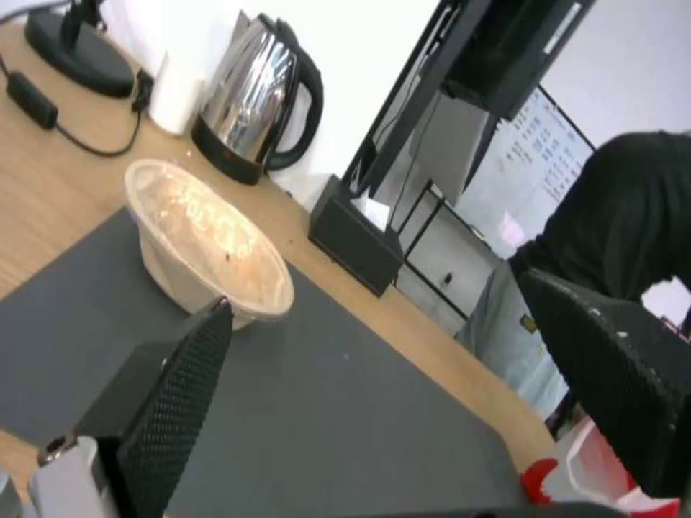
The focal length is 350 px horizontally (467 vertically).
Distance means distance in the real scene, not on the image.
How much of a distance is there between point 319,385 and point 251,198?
1.127ft

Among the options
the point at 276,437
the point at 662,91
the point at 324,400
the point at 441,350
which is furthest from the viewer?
the point at 662,91

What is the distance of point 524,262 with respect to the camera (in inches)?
47.83

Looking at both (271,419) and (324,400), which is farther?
(324,400)

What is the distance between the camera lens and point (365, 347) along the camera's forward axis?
0.613 metres

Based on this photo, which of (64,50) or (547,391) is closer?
(64,50)

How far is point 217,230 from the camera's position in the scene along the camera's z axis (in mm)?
453

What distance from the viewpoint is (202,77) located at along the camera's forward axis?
59.8 cm

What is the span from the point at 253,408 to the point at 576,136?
2995 mm

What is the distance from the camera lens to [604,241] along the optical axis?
1034 mm

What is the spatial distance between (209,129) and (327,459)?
489 mm

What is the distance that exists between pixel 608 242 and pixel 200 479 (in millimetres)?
1171

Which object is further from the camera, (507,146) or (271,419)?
(507,146)

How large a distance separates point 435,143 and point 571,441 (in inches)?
58.81

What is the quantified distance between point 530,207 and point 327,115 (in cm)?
250.5

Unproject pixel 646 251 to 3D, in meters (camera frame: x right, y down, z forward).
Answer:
(0.857, -0.033, 0.999)

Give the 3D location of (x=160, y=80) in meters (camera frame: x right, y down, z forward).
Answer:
(-0.307, -0.231, 0.576)

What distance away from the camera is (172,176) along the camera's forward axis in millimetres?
421

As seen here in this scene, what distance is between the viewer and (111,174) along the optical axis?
1.482 feet

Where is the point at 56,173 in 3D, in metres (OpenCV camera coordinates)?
(-0.327, -0.079, 0.391)

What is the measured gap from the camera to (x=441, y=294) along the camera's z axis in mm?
3239

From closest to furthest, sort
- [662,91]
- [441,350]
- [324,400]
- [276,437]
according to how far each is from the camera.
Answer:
[276,437] < [324,400] < [441,350] < [662,91]

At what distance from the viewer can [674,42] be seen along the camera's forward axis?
253.2cm
